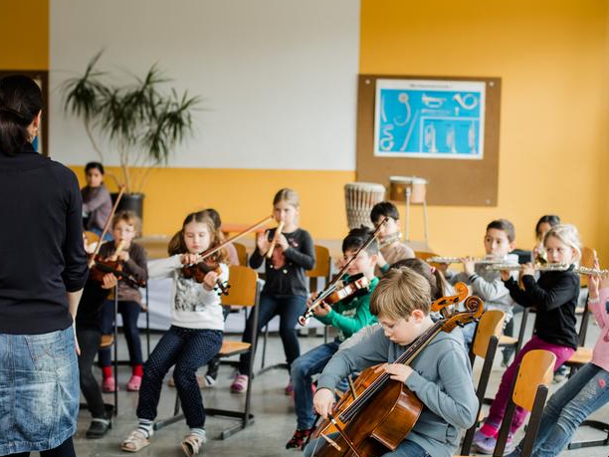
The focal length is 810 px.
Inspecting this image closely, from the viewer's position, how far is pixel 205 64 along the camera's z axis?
7.74 metres

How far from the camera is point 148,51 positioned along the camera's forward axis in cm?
774

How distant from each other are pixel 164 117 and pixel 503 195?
327 centimetres

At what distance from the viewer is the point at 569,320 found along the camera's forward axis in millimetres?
3476

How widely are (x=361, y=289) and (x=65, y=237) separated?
157 centimetres

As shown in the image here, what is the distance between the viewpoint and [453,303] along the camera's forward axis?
236 centimetres

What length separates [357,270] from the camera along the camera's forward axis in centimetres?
346

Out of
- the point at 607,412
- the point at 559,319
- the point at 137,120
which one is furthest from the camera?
the point at 137,120

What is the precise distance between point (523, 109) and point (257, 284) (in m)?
4.77

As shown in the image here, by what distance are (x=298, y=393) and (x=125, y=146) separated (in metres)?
4.87

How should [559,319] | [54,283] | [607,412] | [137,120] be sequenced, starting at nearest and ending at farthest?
[54,283], [559,319], [607,412], [137,120]

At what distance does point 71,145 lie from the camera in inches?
306

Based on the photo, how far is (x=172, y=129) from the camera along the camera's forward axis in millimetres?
7656

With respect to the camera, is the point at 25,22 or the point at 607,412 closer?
the point at 607,412

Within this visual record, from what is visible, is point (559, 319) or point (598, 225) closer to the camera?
point (559, 319)

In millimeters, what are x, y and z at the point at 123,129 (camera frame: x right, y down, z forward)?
(-1666, -909, 7454)

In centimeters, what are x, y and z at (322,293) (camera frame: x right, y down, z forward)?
(8, 27, 334)

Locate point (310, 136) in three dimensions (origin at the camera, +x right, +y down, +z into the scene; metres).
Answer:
(0.06, -0.87, 7.76)

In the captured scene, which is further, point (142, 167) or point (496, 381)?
point (142, 167)

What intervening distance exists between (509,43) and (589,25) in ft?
2.45

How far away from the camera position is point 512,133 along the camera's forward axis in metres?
7.75

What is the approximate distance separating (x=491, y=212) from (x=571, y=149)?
0.95 m

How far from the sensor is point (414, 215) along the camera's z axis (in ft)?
25.7
